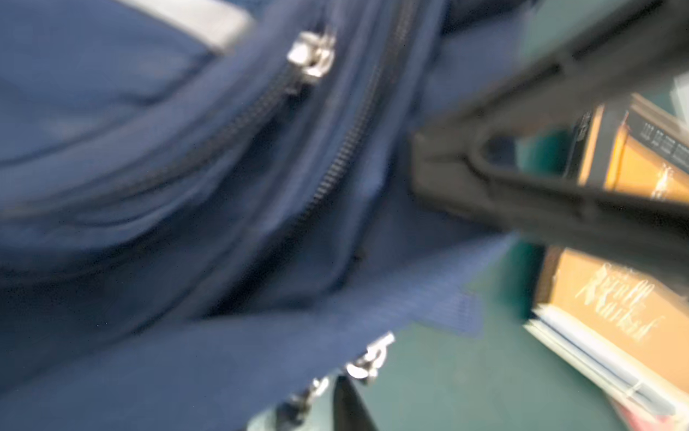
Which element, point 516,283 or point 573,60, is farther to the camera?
point 516,283

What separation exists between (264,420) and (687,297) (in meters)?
0.32

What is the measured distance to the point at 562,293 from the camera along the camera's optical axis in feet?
0.89

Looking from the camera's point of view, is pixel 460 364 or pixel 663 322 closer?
pixel 460 364

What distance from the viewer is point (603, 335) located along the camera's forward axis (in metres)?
0.27

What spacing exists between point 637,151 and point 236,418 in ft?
1.24

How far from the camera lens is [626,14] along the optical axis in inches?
2.97

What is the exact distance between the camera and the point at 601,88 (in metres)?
0.08

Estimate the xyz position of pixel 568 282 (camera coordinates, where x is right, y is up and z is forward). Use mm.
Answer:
(147, -41, 275)

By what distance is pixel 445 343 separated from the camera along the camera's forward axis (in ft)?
0.79

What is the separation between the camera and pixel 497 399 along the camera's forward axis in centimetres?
25.5

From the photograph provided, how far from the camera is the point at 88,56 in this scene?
0.06 m

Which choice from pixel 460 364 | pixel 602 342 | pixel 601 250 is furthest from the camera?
pixel 602 342

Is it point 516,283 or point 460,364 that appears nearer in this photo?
point 460,364

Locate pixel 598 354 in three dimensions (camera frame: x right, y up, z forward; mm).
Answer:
(165, -85, 278)

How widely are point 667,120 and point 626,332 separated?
186 mm

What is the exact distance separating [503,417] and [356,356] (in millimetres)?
206

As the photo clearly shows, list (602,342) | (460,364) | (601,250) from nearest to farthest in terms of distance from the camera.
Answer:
(601,250), (460,364), (602,342)

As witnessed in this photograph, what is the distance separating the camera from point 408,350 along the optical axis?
0.22 meters

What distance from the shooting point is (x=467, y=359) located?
247 millimetres

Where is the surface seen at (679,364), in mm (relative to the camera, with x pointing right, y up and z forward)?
(225, -94, 295)

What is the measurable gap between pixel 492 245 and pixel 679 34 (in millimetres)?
52

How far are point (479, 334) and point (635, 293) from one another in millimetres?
126
